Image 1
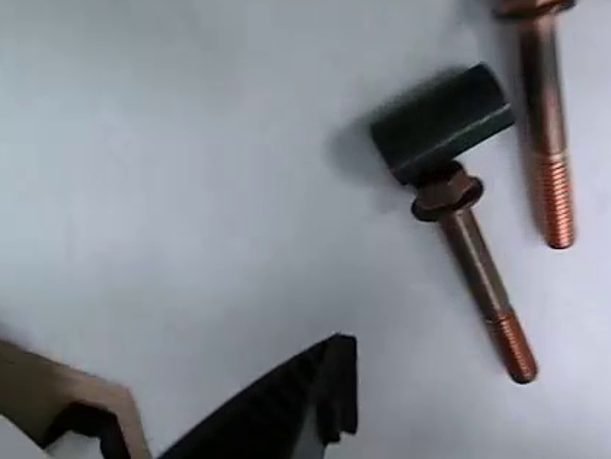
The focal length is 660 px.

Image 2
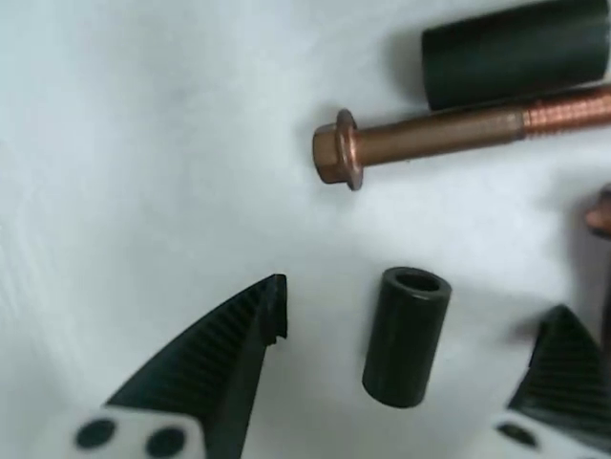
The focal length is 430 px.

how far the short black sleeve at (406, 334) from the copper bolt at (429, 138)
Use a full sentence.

A straight line from the short black sleeve at (406, 334) to the copper bolt at (429, 138) would be 5.0 cm long.

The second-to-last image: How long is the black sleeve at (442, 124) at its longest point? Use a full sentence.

The physical length of the black sleeve at (442, 124) comes to roughly 3.6 cm.

